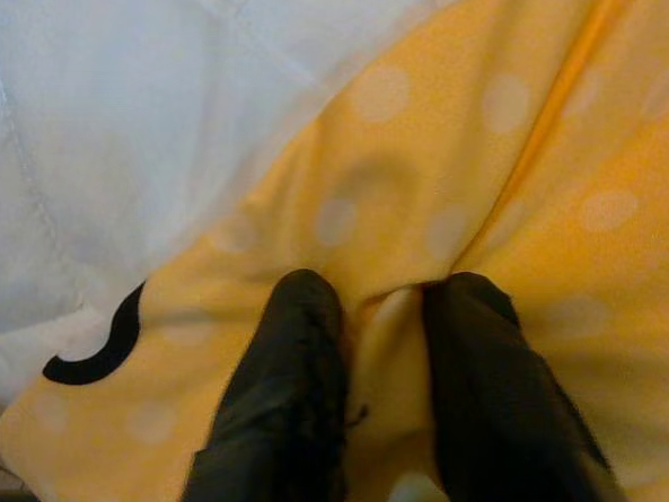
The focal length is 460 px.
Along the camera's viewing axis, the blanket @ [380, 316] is 8.8 centimetres out.
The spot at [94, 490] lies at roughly 10.2 centimetres from the camera.
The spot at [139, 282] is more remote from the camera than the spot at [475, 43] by 2.6 centimetres.
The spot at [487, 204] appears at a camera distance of 8.9 centimetres.
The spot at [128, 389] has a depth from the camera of 10.4 centimetres.
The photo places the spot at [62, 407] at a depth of 10.6 centimetres.
